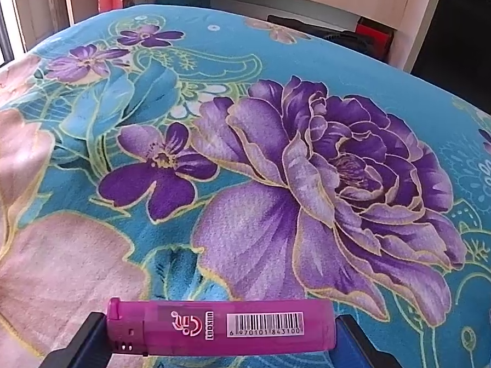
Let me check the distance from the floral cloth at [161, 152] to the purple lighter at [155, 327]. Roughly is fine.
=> Approx. 5 in.
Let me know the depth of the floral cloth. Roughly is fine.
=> Approx. 8 in.
